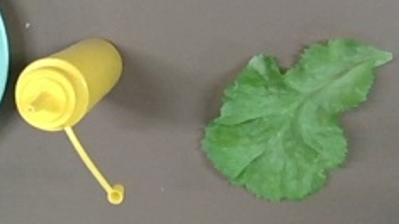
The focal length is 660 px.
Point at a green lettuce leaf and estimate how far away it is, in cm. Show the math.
Position in the image: (290, 122)
Endpoints: (253, 193), (322, 43)
Size in pixels = sqrt((322 - 253)^2 + (193 - 43)^2) = 165 px
Real size ≈ 14.0 cm
Depth = focal length * real size / size in pixels = 660 * 14.0 / 165 = 56.0 cm
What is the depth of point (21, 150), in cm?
57.1
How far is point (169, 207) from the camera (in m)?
0.57
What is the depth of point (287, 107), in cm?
54.3
